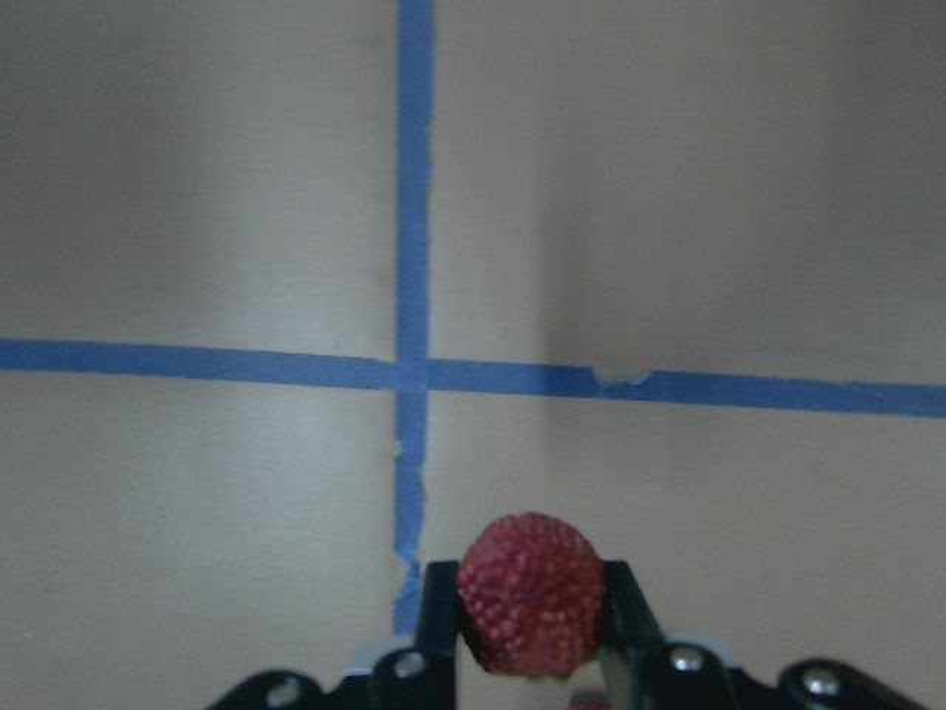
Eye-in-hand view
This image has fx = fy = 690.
### how wide the strawberry seen at (529, 580) is (centimeters)? Leave out the unit.
3

### Depth estimate for the strawberry seen at (529, 580), please. In centimeters, please. Leave out the unit.
12

